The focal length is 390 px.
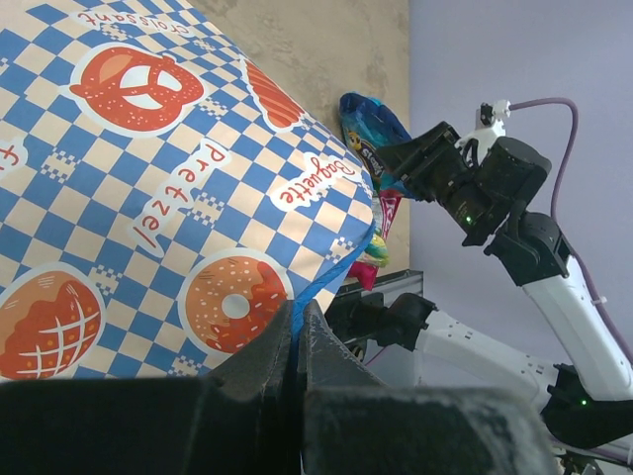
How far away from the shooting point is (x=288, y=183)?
178 millimetres

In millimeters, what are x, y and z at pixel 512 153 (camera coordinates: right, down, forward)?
(210, -95, 419)

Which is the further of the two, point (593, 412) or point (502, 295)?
point (502, 295)

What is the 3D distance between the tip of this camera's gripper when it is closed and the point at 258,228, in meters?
0.04

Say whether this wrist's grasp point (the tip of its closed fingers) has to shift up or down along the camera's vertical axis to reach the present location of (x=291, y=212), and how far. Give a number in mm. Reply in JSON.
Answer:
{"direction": "up", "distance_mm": 38}

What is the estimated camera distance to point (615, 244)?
2.305 ft

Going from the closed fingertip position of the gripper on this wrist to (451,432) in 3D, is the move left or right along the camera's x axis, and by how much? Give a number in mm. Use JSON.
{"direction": "right", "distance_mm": 18}

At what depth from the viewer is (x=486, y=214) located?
1.517 ft

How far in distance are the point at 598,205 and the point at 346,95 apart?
0.52 metres

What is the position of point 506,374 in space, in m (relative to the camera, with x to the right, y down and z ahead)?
(0.266, 0.192, 0.548)

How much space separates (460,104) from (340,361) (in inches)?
35.58

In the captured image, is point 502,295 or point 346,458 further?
point 502,295

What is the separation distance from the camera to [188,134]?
0.17 metres

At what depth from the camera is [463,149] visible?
0.51 m

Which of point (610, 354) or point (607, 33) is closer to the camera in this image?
point (610, 354)

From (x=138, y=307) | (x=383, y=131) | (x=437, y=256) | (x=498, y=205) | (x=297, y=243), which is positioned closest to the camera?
(x=138, y=307)

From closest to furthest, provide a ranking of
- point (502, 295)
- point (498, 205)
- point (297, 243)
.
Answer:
1. point (297, 243)
2. point (498, 205)
3. point (502, 295)

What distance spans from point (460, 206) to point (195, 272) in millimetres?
409

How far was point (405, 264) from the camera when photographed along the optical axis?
0.91 meters

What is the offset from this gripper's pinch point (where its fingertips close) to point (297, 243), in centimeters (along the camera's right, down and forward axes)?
(-0.3, -2.4, 2.1)

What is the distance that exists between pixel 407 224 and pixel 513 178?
483 mm

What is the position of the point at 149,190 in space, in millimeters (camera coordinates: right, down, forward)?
(-69, -20, 154)

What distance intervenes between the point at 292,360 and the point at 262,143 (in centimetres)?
11.9

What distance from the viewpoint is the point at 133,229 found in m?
0.15

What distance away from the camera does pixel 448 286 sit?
3.012 feet

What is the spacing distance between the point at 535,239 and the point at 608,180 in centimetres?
40.8

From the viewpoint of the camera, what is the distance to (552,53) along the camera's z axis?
75.1 centimetres
